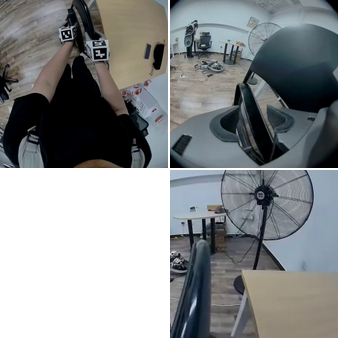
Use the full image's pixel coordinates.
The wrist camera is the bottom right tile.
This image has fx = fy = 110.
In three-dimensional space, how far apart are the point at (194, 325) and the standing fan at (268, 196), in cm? 114.9 centimetres
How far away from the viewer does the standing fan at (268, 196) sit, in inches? 41.8 inches
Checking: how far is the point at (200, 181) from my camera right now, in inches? 95.8 inches
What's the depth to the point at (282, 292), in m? 0.463 metres
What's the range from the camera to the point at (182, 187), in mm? 2310 millimetres
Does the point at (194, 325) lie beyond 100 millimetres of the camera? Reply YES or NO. NO
